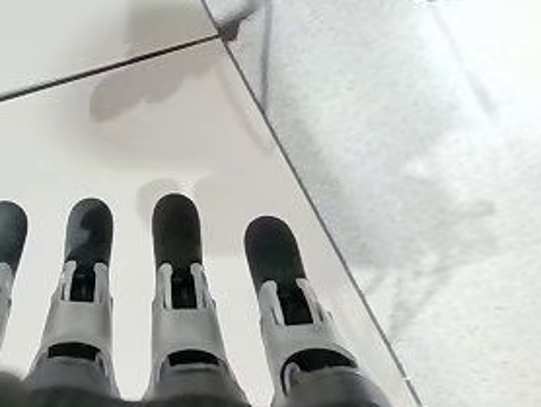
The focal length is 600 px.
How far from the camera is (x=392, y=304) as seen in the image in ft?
2.00

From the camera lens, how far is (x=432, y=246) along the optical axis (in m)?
0.60

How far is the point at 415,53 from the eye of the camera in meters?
0.58

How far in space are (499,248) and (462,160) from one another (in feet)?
0.25

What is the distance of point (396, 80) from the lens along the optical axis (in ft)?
1.94

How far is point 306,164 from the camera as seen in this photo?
61.8 cm

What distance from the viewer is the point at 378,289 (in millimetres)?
609

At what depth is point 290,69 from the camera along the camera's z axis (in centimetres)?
59.6

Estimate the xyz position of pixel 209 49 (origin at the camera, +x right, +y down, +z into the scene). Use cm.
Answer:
(-4.5, -11.9, 47.2)

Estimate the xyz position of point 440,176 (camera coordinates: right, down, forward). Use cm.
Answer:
(14.3, -2.8, 60.8)

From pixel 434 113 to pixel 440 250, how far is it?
0.12 m

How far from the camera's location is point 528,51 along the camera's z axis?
0.58m

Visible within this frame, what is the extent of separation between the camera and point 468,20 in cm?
57.2

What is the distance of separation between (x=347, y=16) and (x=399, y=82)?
0.07 m

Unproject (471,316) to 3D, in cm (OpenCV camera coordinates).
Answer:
(15.9, 8.9, 61.0)
